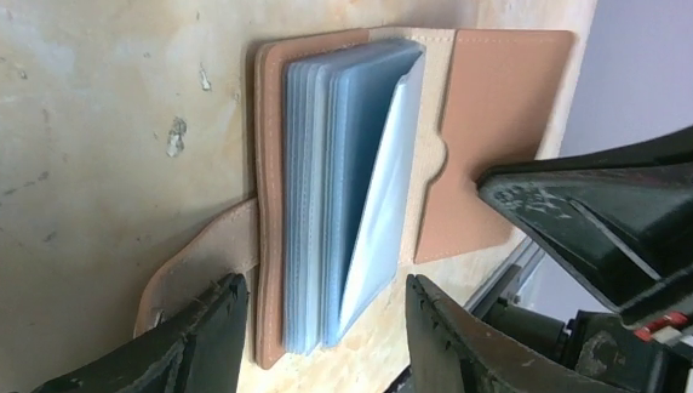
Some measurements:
**Question:** What is the depth value of pixel column 532, row 331, in mm? Leave out the unit.
**Answer:** 442

**Question:** I'm trying to figure out if pixel column 285, row 241 or pixel column 161, row 297 is closer to the camera. Which?
**Answer:** pixel column 161, row 297

**Question:** What depth would a depth sensor at the camera report for pixel column 310, row 266, in mm? Leave out the unit.
**Answer:** 157

**Question:** Is pixel column 637, row 284 more distant from the camera than 340 millimeters?
**Answer:** no

**Question:** what is distance of pixel column 315, row 280 to the camera
[mm] Leave out the unit.
**Answer:** 160

